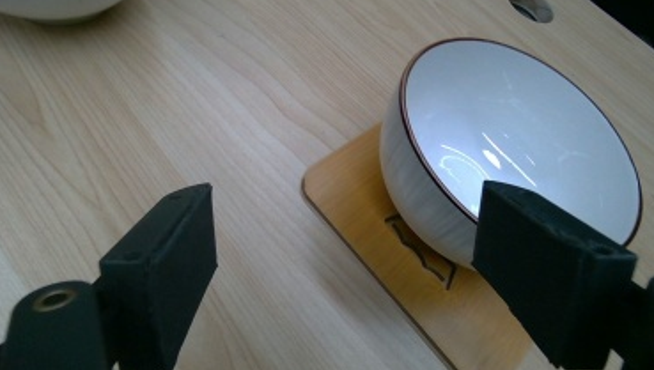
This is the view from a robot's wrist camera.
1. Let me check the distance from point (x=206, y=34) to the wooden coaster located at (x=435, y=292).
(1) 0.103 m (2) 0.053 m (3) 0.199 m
(3) 0.199 m
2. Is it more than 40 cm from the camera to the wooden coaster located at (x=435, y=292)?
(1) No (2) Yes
(1) No
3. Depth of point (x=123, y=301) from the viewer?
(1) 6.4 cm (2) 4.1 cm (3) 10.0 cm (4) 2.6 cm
(1) 6.4 cm
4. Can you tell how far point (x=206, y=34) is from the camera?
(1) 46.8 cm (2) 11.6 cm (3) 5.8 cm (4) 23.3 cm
(4) 23.3 cm
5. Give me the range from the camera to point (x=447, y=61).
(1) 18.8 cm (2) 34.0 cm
(1) 18.8 cm
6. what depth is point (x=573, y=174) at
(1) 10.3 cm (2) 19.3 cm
(2) 19.3 cm
